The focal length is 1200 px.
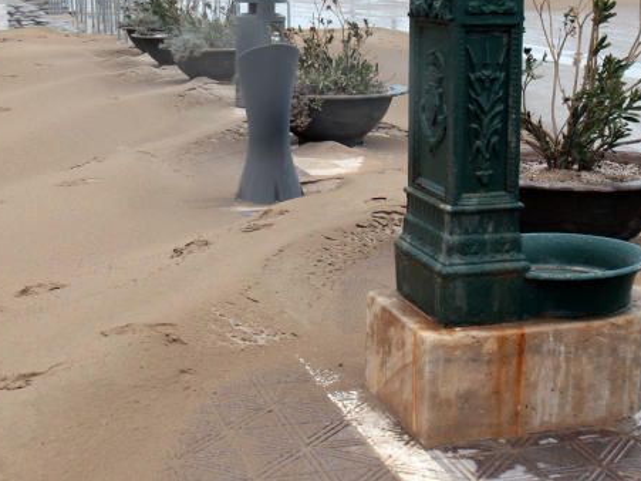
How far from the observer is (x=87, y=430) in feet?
14.9

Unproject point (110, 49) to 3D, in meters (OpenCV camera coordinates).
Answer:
(-3.78, -3.43, 21.42)

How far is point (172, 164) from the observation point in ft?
33.7

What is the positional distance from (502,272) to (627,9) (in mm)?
30402

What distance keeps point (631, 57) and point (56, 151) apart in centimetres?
620

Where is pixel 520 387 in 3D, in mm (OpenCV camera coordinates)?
(719, 528, 4304)

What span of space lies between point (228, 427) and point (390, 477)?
0.72 metres

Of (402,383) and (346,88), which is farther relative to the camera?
(346,88)

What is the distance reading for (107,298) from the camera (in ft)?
20.7

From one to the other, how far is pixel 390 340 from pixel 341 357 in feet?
2.23

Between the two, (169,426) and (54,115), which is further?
(54,115)

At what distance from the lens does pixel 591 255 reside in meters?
4.89

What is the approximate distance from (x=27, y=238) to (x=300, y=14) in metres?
25.7

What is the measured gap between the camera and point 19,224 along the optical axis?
847cm

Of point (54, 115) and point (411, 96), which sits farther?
point (54, 115)

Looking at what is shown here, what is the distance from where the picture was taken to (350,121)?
10504 mm

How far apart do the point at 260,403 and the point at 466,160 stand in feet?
4.22

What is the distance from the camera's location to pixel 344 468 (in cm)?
415

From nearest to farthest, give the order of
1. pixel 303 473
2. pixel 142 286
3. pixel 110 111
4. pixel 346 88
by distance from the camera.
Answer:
pixel 303 473 → pixel 142 286 → pixel 346 88 → pixel 110 111

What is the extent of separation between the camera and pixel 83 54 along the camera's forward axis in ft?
67.7

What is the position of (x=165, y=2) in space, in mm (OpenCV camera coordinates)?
(-2325, -3572, 17905)

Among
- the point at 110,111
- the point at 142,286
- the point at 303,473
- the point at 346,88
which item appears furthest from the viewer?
the point at 110,111

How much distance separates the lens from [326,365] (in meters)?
5.08
